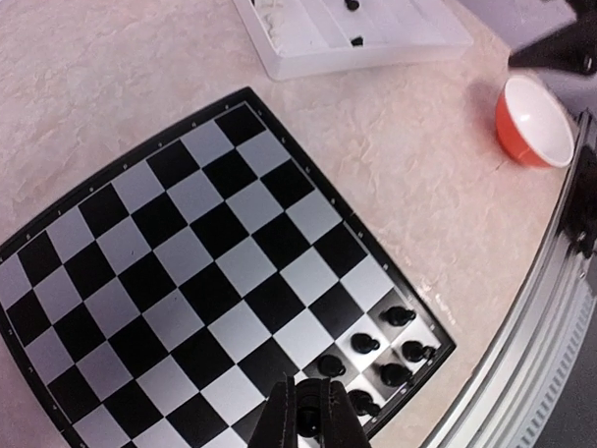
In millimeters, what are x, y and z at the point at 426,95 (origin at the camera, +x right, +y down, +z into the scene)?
(142, -142, 350)

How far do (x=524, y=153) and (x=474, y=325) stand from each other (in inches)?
7.47

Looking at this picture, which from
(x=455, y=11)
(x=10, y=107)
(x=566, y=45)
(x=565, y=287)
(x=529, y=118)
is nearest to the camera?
(x=566, y=45)

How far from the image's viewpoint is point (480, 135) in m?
0.353

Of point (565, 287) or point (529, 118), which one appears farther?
point (529, 118)

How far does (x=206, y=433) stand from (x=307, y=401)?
0.525 ft

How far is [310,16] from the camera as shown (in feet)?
1.133

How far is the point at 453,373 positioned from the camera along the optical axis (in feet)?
0.866

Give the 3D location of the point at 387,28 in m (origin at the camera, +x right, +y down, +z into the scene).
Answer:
(0.108, -0.238, 0.369)

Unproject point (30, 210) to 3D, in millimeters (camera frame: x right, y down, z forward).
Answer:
(-221, -11, 227)

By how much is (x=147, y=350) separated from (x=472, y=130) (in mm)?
383

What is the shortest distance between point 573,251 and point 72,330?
0.523m

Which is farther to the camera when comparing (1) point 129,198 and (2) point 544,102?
(2) point 544,102

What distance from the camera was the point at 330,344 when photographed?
0.770 feet

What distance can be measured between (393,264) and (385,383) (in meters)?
0.092

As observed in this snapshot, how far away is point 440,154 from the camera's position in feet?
1.076

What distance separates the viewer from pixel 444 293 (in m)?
0.284

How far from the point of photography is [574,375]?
287mm

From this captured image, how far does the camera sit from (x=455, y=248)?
0.300m

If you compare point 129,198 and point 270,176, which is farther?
point 270,176

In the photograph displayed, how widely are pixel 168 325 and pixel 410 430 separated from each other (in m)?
0.209

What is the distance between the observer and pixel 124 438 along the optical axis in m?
0.184

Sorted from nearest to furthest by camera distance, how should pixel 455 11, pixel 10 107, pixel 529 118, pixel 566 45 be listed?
pixel 566 45 → pixel 10 107 → pixel 529 118 → pixel 455 11
